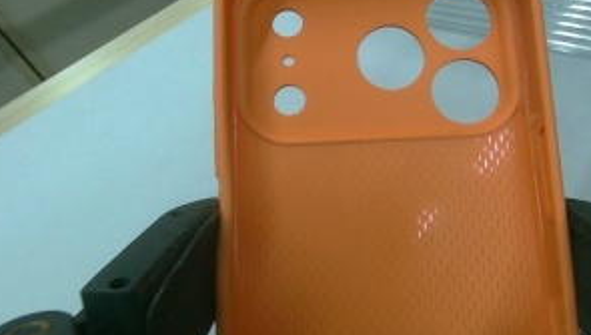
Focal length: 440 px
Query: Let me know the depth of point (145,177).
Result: Maybe 27.1 cm.
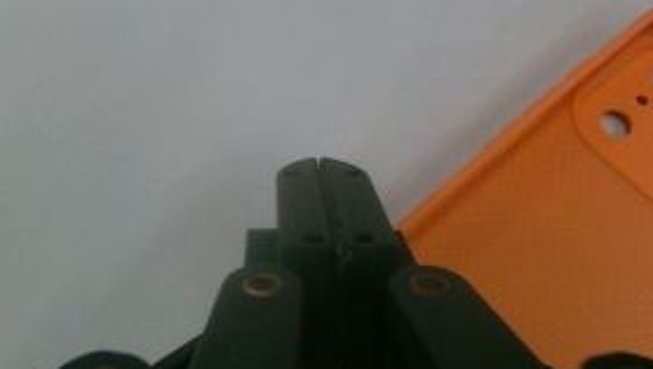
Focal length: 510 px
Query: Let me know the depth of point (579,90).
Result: Maybe 13.7 cm.
